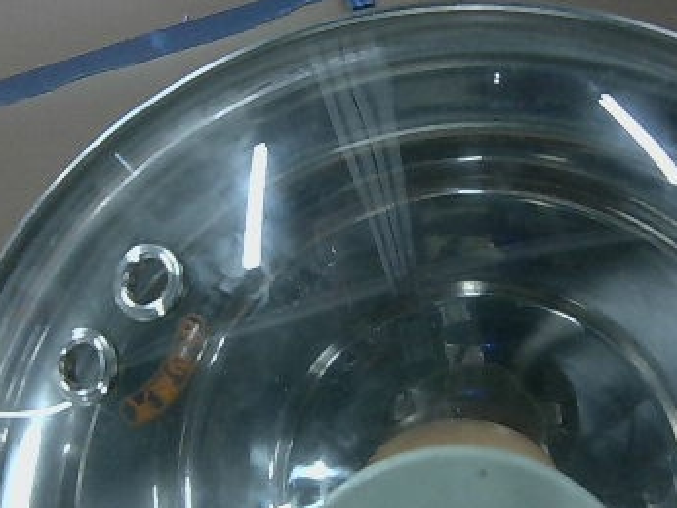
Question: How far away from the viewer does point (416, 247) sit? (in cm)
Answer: Its depth is about 22.7 centimeters.

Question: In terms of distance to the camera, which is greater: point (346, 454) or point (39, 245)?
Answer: Point (346, 454) sits farther back.

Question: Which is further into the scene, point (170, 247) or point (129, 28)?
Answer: Point (129, 28) is the farther one.

